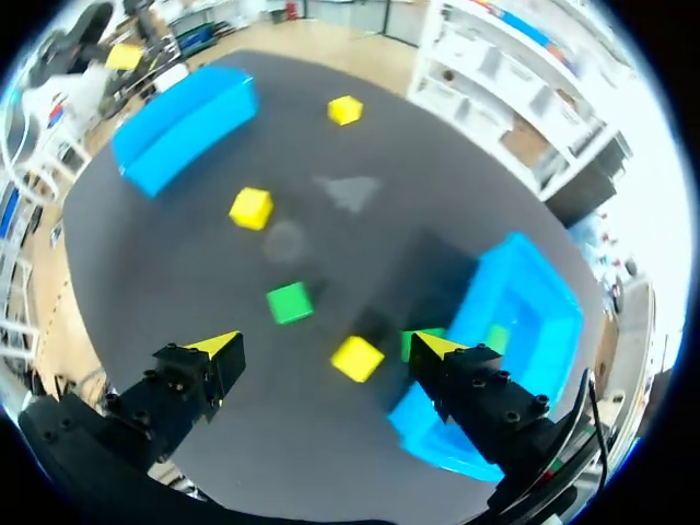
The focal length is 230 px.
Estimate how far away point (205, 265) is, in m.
0.229
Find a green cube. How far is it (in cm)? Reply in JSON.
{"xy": [290, 305], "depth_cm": 19.1}
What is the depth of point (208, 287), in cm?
22.1
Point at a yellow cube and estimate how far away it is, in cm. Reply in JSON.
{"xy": [356, 358], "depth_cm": 17.6}
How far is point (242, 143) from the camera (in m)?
0.284
